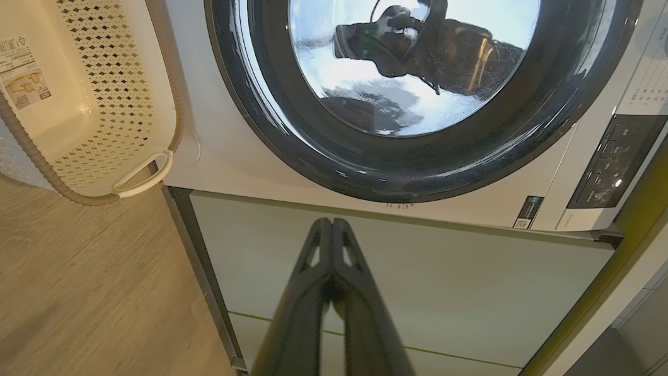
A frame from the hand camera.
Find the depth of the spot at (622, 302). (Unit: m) Maybe 0.528 metres.
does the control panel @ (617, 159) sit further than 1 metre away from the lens no
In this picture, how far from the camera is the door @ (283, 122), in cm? 45.0 centimetres, roughly.
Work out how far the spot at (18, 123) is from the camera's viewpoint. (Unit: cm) Approximately 27.3 centimetres.
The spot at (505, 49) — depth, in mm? Close to 377 millimetres.
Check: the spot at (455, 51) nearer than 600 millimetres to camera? yes
